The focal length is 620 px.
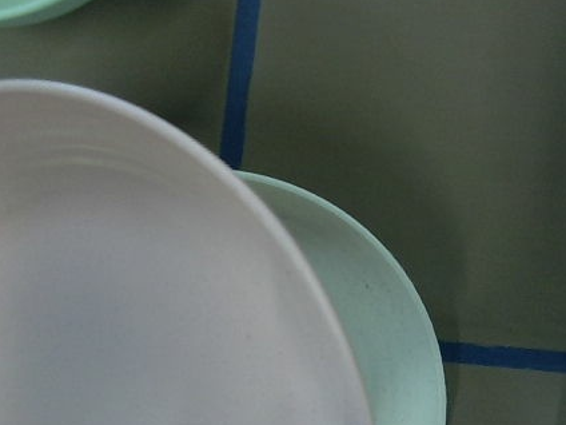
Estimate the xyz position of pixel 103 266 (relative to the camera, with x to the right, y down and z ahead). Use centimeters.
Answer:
(-5.7, 1.7, 19.9)

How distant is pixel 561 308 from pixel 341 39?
0.160 meters

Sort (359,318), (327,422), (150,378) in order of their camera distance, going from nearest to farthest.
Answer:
(327,422)
(150,378)
(359,318)

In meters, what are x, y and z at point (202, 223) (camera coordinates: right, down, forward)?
(-0.024, 0.003, 0.184)

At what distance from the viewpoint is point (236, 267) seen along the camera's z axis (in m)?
0.181

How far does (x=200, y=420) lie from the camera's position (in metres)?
0.194

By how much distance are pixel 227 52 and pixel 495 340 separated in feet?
0.584

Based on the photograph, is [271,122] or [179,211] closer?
[179,211]

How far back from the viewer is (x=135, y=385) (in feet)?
0.658

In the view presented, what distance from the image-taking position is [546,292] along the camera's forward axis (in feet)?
0.920

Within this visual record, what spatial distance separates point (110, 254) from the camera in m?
0.198

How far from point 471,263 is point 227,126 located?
0.416ft

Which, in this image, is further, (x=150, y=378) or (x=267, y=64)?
(x=267, y=64)

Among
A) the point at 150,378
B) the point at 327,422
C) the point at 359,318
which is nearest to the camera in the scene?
the point at 327,422

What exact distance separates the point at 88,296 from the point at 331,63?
0.482ft

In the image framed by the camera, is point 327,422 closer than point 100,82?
Yes

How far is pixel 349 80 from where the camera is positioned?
0.915 feet

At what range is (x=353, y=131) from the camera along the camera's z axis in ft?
0.915

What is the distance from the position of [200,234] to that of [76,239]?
4.3 centimetres

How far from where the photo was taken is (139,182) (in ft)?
0.618

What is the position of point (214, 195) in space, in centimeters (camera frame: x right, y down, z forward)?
(-1.9, -0.5, 17.6)

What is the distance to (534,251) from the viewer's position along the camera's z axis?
28.0 cm

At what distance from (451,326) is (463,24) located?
0.137 meters
